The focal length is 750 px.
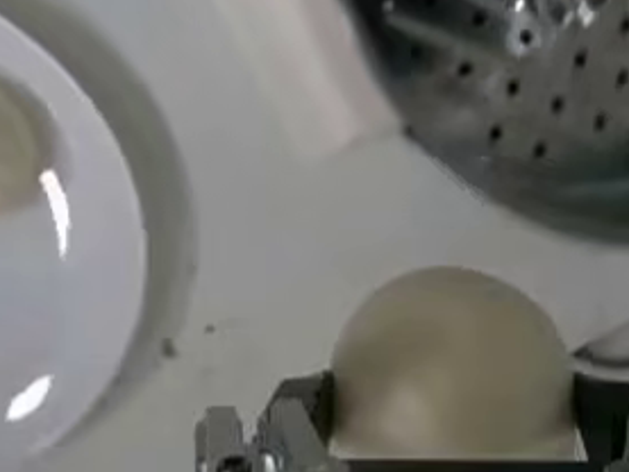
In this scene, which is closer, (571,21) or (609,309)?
(571,21)

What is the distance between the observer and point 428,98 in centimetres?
33.0

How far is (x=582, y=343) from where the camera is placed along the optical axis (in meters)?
0.551

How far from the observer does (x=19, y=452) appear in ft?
1.678

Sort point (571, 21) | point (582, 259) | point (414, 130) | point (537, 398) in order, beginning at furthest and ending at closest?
1. point (582, 259)
2. point (571, 21)
3. point (414, 130)
4. point (537, 398)

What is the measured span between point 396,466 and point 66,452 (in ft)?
1.361

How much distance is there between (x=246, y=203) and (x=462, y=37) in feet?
0.675

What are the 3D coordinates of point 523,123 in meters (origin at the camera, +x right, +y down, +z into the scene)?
(0.098, -0.053, 0.338)

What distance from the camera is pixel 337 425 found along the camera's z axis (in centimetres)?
23.4

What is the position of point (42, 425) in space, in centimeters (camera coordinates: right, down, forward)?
(-17.2, 12.1, 50.8)

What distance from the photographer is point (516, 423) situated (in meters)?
0.219

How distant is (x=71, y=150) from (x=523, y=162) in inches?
10.16

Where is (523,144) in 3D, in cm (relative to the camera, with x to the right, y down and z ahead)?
(9.9, -4.3, 34.1)

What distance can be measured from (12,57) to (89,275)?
13.4 cm

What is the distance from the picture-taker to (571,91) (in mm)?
335

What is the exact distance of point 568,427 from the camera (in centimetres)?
22.4

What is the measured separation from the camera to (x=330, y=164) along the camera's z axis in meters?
0.483

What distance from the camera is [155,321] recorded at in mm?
504

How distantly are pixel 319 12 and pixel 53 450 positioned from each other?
386mm

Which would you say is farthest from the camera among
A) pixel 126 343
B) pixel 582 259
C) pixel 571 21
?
pixel 582 259

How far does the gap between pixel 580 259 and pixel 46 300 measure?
1.182ft

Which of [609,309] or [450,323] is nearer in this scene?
[450,323]

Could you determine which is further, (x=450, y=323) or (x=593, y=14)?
(x=593, y=14)
